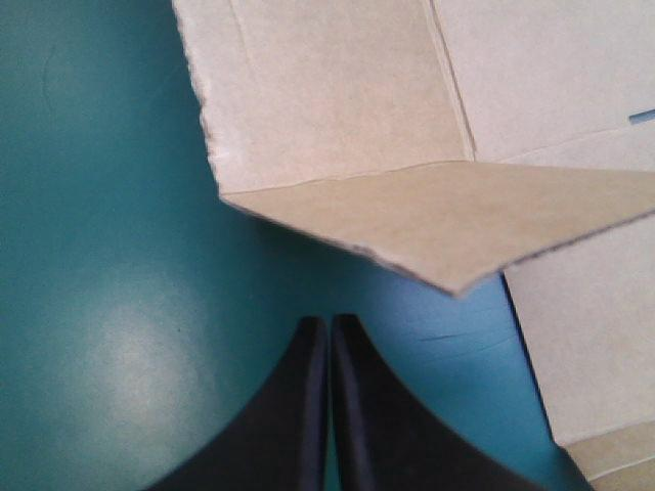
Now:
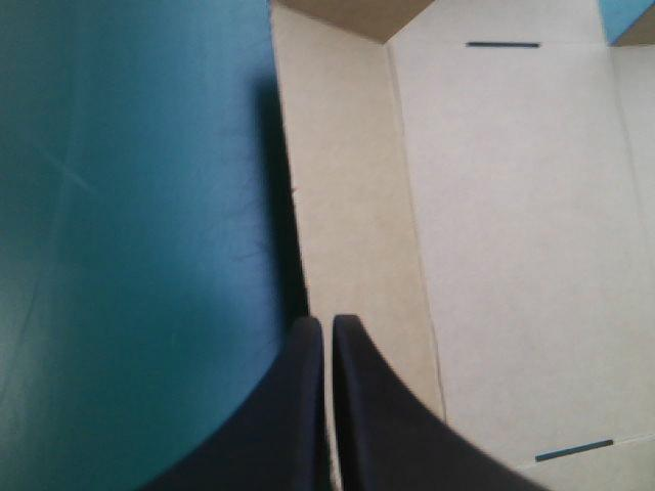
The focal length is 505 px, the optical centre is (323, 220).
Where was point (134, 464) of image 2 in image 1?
[24, 256]
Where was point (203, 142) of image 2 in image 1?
out of view
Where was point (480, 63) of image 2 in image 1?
out of view
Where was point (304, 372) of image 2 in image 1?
on the gripper
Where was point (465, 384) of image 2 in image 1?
[511, 52]
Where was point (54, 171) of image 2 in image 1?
out of view
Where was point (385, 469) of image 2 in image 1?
on the gripper
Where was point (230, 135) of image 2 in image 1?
out of view
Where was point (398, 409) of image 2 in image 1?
on the gripper
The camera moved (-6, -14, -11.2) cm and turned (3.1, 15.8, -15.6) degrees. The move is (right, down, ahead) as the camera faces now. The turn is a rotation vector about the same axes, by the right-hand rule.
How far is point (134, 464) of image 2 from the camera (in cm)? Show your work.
Same point in image 1: (24, 256)
Lens distortion: small
Without the rotation = (24, 256) rotated by (-3.1, -15.8, 15.6) degrees = (-209, 171)
Disparity in x = -209 − 134 = -343 px
Pixels from centre = -209 − 323 = -532 px
Depth = (focal length × move right − pixels from centre × move ahead) ÷ disparity = (505 × (-6) − (-532) × (-11.2)) ÷ (-343) = (-3030 − 5958.4) ÷ (-343) = -8988.4 ÷ (-343) = 26.2 cm
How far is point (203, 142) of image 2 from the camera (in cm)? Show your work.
Same point in image 1: out of view, so can't triangulate
Estimated depth ≈ 29.3 cm
